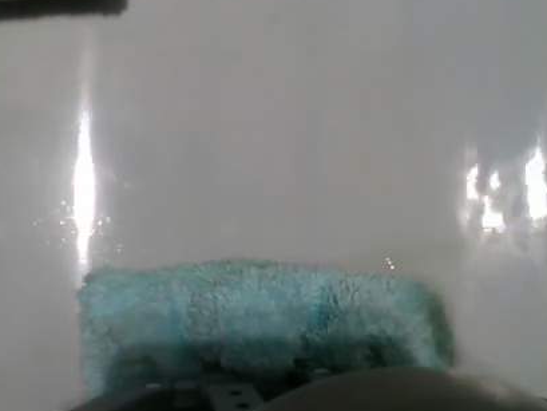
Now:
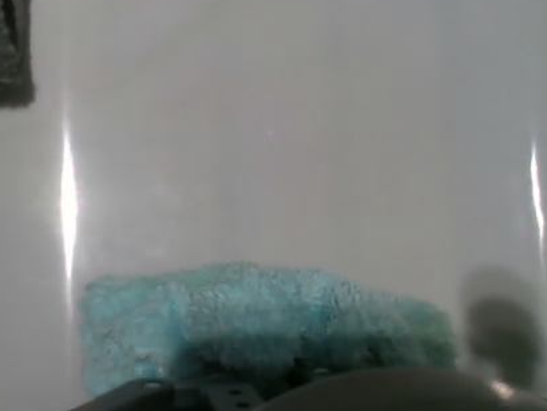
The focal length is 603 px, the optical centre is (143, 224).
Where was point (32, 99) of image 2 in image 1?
[125, 7]
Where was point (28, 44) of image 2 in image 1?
out of view
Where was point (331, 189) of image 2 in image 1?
[404, 109]
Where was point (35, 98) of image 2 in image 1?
[127, 6]
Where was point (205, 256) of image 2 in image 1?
[285, 166]
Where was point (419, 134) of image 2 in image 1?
[485, 63]
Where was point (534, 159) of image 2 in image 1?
out of view
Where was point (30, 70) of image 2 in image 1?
out of view
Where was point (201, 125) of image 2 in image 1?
[285, 42]
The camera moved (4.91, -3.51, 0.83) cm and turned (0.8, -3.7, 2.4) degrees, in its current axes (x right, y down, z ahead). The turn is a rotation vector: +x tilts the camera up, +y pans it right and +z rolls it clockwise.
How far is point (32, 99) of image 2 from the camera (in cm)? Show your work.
Same point in image 1: (125, 7)
Lens distortion: small
Without the rotation = (125, 7) rotated by (-0.8, 3.7, -2.4) degrees = (155, 17)
Disparity in x = 155 - 32 = 123 px
Pixels from centre = 155 - 143 = 12 px
Depth = (focal length × move right - pixels from centre × move ahead) / disparity = (603 × 4.91 - 12 × 0.83) / 123 = (2960.73 - 9.96) / 123 = 2950.77 / 123 = 24.0 cm
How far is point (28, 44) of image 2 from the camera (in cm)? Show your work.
Same point in image 1: out of view, so can't triangulate
Estimated depth ≈ 24.3 cm
